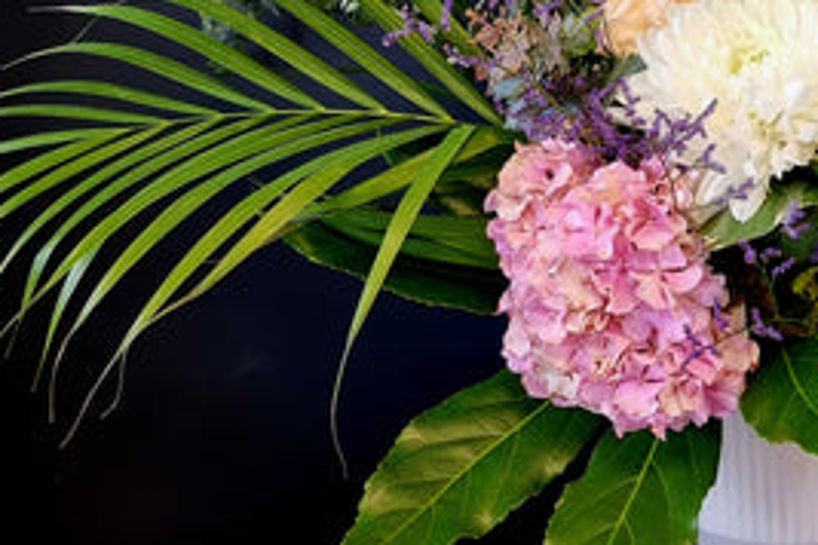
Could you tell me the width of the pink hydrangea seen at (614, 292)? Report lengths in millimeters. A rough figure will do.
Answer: ~98 mm
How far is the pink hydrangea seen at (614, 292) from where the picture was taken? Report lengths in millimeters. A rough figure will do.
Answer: ~919 mm
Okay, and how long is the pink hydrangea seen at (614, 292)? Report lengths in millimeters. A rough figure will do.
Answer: ~139 mm
